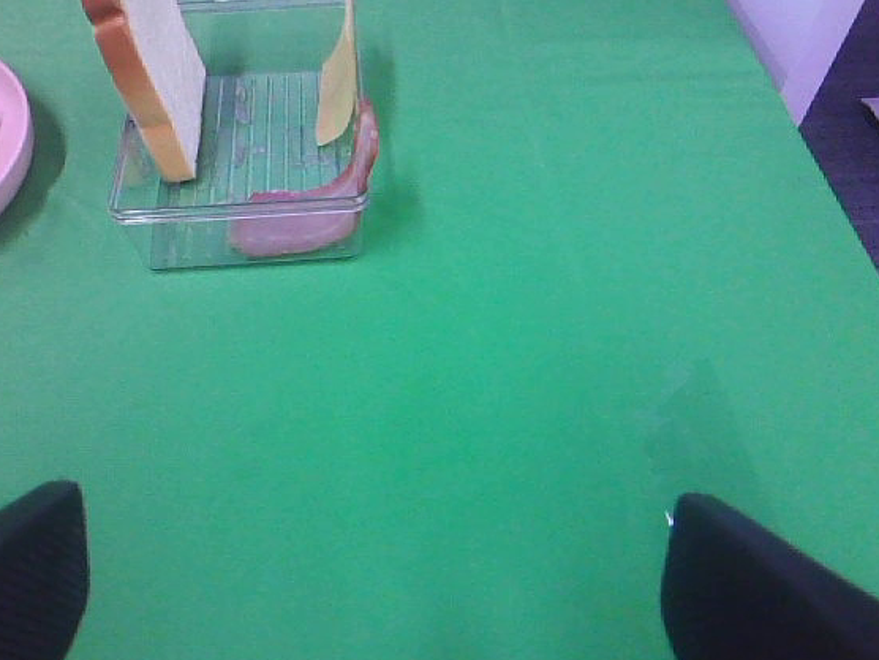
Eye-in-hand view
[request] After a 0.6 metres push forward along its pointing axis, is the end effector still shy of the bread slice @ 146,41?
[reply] No.
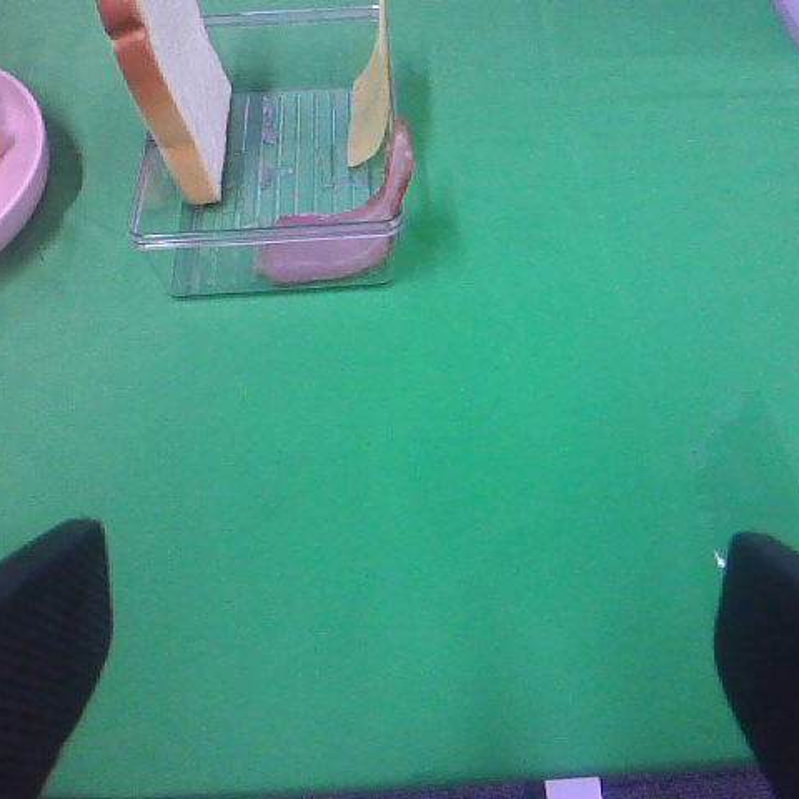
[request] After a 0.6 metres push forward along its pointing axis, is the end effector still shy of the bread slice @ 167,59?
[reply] No.
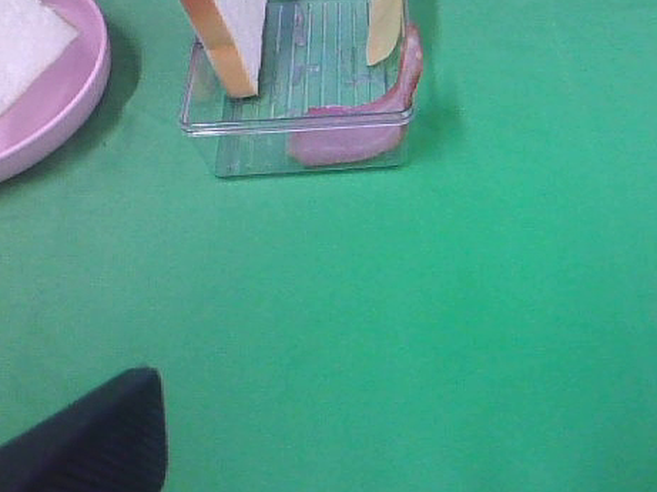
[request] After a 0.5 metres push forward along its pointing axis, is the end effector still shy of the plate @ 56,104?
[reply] No.
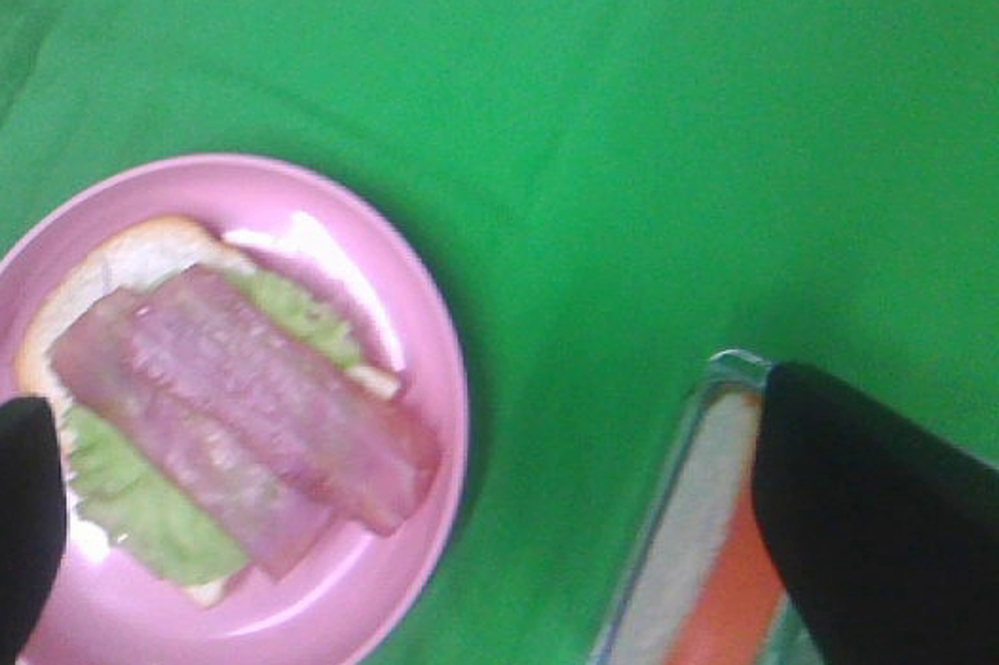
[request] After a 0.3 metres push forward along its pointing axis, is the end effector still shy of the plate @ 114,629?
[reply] No.
